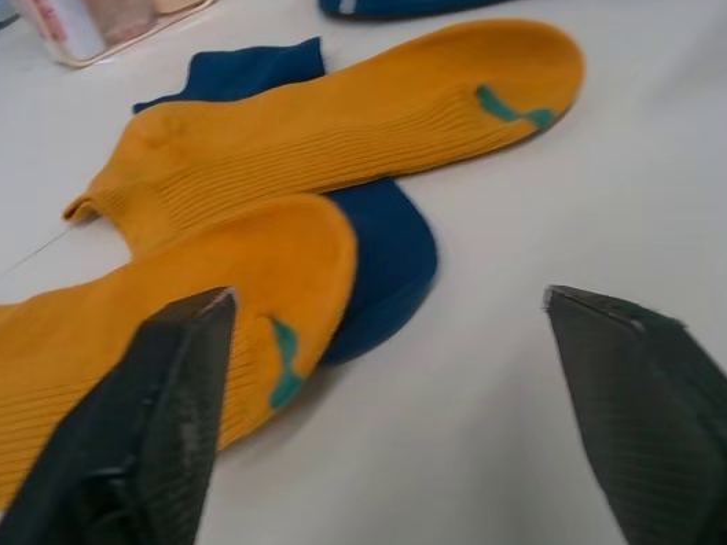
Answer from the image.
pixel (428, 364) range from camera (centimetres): 17
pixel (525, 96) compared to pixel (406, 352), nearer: pixel (406, 352)
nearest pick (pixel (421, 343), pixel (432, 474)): pixel (432, 474)
